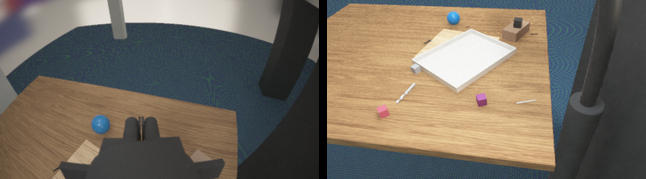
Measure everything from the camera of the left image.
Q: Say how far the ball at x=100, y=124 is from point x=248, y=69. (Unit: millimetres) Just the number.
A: 2566
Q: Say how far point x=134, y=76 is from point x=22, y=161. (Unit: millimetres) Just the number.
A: 1810
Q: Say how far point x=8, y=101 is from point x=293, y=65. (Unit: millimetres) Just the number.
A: 3262
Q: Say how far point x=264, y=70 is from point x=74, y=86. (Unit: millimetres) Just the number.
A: 2233
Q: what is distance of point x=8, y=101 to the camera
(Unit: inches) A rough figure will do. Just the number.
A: 36
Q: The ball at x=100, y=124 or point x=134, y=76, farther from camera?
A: point x=134, y=76
